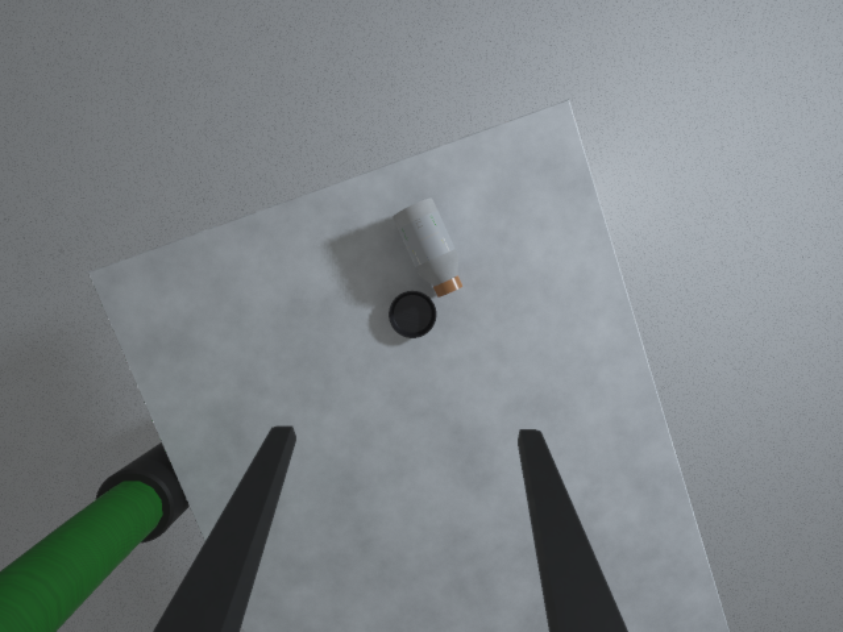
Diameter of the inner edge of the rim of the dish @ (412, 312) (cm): 5.1
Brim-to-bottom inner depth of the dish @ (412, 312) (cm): 0.9
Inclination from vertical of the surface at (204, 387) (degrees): 90
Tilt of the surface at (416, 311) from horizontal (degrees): 0
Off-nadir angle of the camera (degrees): 6
